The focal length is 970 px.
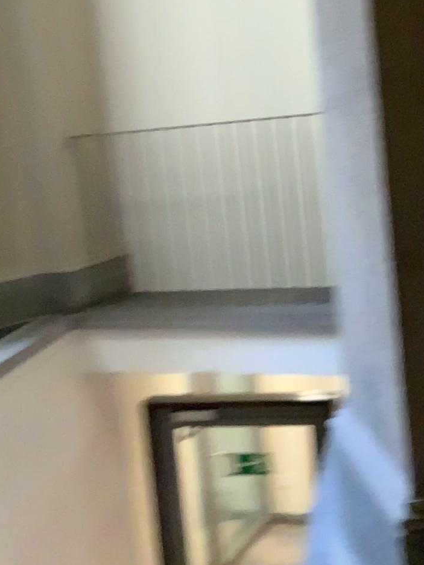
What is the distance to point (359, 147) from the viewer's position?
1.85m

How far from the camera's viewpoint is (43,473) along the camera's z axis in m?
5.09

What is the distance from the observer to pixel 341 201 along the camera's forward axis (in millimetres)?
2026

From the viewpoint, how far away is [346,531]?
215 centimetres

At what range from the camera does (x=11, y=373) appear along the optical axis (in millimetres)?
4710

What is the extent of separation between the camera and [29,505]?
4.94 m

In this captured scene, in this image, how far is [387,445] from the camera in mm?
1907

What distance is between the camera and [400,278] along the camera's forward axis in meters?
1.78

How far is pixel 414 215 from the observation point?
5.79 feet
